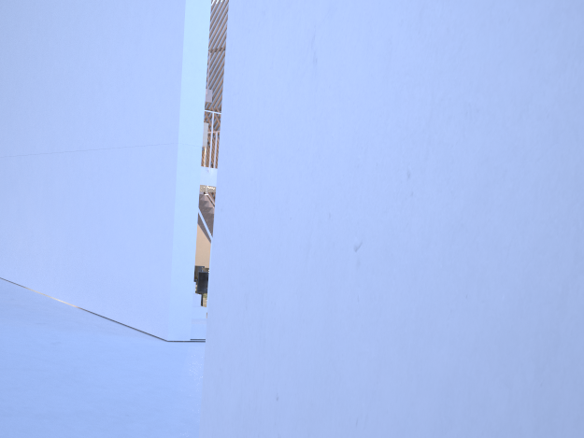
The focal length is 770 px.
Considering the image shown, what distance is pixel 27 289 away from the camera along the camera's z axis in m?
8.78

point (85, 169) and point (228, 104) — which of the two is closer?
point (228, 104)

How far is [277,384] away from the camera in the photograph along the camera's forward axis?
114 cm

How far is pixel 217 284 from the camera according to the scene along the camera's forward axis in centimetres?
131

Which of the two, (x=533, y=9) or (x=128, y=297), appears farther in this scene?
(x=128, y=297)

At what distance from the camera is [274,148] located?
1.20 meters

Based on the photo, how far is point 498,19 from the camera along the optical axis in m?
0.88

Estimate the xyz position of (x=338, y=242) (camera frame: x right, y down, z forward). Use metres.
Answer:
(0.06, 0.03, 1.05)

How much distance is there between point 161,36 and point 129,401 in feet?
10.6

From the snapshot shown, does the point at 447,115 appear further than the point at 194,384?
No

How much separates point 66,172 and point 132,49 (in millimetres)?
1696

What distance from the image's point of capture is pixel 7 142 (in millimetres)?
9561

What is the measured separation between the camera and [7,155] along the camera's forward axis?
9.57 m

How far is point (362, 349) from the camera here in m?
0.99

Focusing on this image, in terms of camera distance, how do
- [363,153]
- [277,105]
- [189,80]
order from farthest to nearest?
[189,80] > [277,105] > [363,153]

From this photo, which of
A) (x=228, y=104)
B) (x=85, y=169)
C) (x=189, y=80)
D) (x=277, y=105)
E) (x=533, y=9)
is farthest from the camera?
(x=85, y=169)

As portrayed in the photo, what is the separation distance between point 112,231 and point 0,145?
11.8 feet

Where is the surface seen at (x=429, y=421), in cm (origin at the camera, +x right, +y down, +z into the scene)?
(16, 22, 88)

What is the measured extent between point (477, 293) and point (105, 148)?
256 inches

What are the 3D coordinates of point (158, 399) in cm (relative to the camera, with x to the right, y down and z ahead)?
(-68, 87, 388)

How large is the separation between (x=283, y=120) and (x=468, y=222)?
0.39 meters

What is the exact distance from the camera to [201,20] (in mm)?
6023

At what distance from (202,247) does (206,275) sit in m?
3.46
